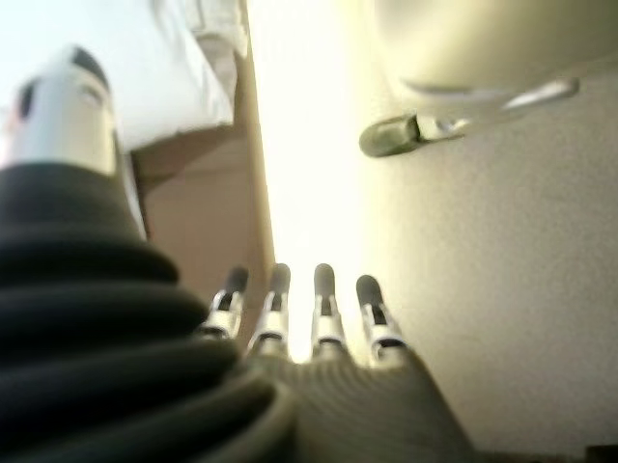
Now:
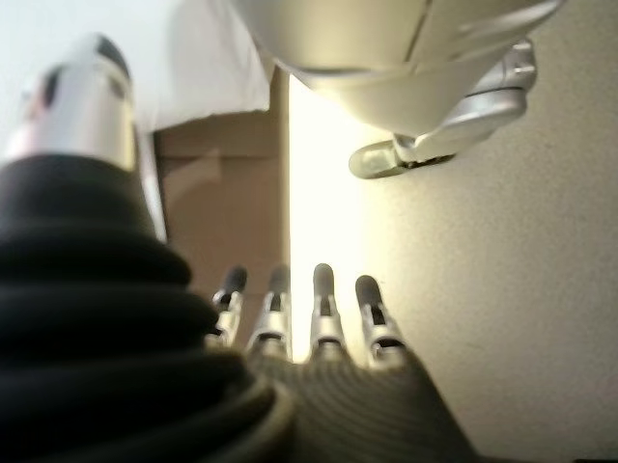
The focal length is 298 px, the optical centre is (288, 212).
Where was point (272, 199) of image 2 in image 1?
[248, 207]
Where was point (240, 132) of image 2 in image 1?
[212, 146]
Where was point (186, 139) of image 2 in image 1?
[161, 158]
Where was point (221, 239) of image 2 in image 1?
[202, 251]
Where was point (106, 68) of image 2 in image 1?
on the gripper
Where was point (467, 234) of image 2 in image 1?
[448, 226]
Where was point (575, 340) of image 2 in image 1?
[569, 322]
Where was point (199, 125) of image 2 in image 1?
[171, 144]
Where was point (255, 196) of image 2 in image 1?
[231, 206]
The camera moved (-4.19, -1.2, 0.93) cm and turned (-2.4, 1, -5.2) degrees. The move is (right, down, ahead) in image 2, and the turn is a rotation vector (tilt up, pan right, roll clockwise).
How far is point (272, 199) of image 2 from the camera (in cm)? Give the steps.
Match in image 1: (248, 207)
Lens distortion: small
With the camera's turn undone = (248, 207) rotated by (2.4, -1, 5.2) degrees = (244, 191)
Parallax in x = 244 − 272 = -28 px
Pixels from centre = 244 − 288 = -44 px
Depth = (focal length × move right − pixels from centre × move ahead) / parallax = (298 × (-4.19) − (-44) × 0.93) / (-28) = (-1248.62 − (-40.92)) / (-28) = -1207.7 / (-28) = 43.1 cm
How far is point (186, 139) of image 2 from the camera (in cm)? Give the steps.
Match in image 1: (161, 158)
Lens distortion: small
With the camera's turn undone = (161, 158) rotated by (2.4, -1, 5.2) degrees = (160, 133)
Parallax in x = 160 − 186 = -26 px
Pixels from centre = 160 − 288 = -128 px
Depth = (focal length × move right − pixels from centre × move ahead) / parallax = (298 × (-4.19) − (-128) × 0.93) / (-26) = (-1248.62 − (-119.04)) / (-26) = -1129.58 / (-26) = 43.4 cm
